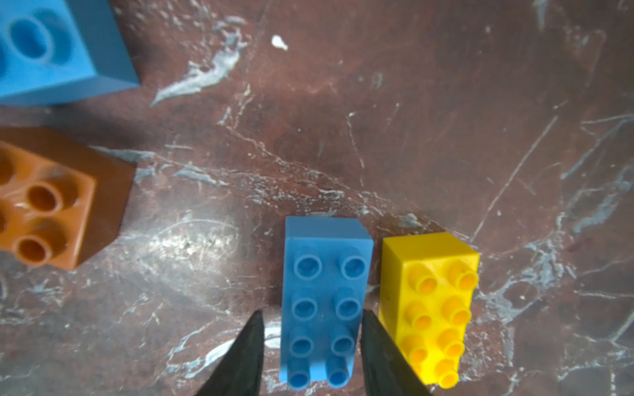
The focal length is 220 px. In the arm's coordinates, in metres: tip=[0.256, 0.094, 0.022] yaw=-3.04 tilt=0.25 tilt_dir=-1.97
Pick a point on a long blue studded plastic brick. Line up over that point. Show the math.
Long blue studded plastic brick: pixel (326, 274)
Going straight down, the gripper lands at: (313, 321)
Gap right in the picture ≈ 0.004 m
Gap up in the picture ≈ 0.026 m
Picture right, in the arm's axes = (cos(yaw), sin(yaw)) = (cos(-3.04), sin(-3.04)) = (-0.995, -0.101)
Picture up, in the arm's axes = (-sin(yaw), cos(yaw)) = (0.101, -0.995)
Move = gap right × picture right + gap up × picture up = 0.004 × (-0.995, -0.101) + 0.026 × (0.101, -0.995) = (-0.001, -0.026) m
New position = tip + move = (0.256, 0.094) + (-0.001, -0.026) = (0.255, 0.068) m
Length of the move = √((-0.001)² + (-0.026)²) = 0.026 m
Lined up already (within 0.02 m)? 0.026 ≥ 0.02, so no
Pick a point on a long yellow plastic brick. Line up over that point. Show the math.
Long yellow plastic brick: pixel (429, 301)
Going straight down, the gripper lands at: (313, 321)
Gap right in the picture ≈ 0.046 m
Gap up in the picture ≈ 0.011 m
Picture right, in the arm's axes = (cos(yaw), sin(yaw)) = (cos(-3.04), sin(-3.04)) = (-0.995, -0.101)
Picture up, in the arm's axes = (-sin(yaw), cos(yaw)) = (0.101, -0.995)
Move = gap right × picture right + gap up × picture up = 0.046 × (-0.995, -0.101) + 0.011 × (0.101, -0.995) = (-0.045, -0.016) m
New position = tip + move = (0.256, 0.094) + (-0.045, -0.016) = (0.211, 0.078) m
Length of the move = √((-0.045)² + (-0.016)²) = 0.048 m
Lined up already (within 0.02 m)? 0.048 ≥ 0.02, so no
